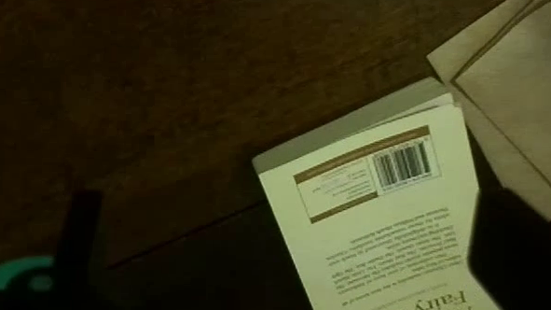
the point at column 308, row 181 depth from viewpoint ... 0.43m.
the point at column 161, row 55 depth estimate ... 0.41m.
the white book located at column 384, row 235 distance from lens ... 0.47m.
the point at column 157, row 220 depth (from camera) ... 0.45m.
